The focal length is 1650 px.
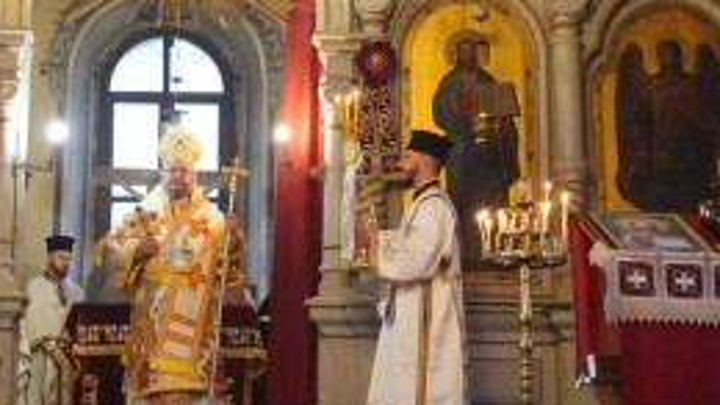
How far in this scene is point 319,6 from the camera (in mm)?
11796

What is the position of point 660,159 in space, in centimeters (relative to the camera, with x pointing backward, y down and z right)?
(-1186, -31, 209)

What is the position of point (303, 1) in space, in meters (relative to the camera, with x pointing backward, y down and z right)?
(-12.18, -1.49, -0.42)

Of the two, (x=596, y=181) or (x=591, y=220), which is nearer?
(x=591, y=220)

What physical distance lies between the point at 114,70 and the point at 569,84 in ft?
21.6

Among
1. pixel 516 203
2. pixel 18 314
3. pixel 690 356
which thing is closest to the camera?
pixel 690 356

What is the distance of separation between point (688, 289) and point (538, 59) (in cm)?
462

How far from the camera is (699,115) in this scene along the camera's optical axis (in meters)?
12.0

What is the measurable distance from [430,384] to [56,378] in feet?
15.8

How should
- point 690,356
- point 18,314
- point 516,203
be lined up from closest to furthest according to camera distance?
point 690,356, point 516,203, point 18,314

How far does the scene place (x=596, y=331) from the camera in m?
7.93

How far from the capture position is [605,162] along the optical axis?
466 inches

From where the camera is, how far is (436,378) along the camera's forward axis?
954 cm

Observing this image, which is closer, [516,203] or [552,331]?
[516,203]

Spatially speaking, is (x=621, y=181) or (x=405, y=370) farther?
(x=621, y=181)

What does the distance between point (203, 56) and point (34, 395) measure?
467 centimetres

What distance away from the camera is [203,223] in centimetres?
1105

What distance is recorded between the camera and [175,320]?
36.0 feet

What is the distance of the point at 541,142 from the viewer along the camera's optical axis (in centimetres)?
1178

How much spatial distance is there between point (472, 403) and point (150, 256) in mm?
2372

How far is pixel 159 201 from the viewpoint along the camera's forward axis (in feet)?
36.8

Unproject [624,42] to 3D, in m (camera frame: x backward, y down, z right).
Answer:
(-12.09, -1.15, 1.89)

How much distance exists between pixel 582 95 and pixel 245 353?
9.83 feet
